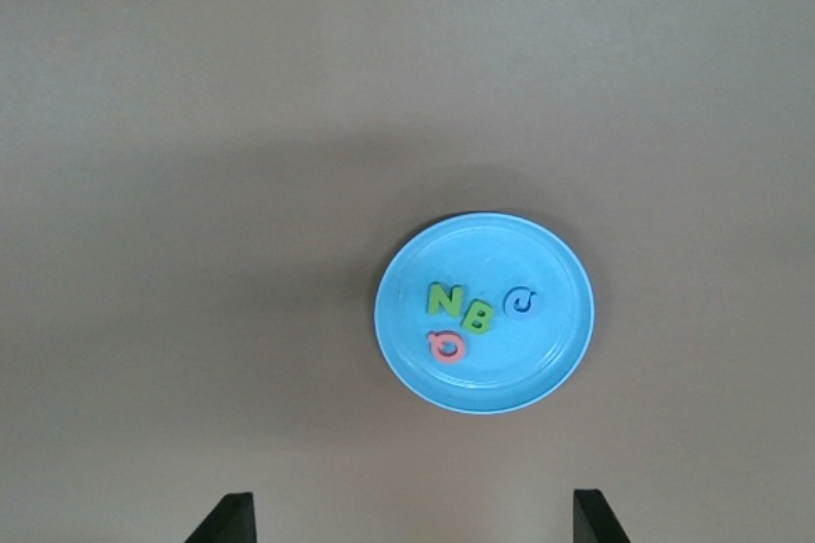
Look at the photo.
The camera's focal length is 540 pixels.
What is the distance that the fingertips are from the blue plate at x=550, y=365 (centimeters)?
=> It's 37.1 cm.
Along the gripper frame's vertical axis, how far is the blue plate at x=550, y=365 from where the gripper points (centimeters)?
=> Move 4.0 cm down.
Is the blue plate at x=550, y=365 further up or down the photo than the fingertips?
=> The blue plate at x=550, y=365 is further up in the photo.
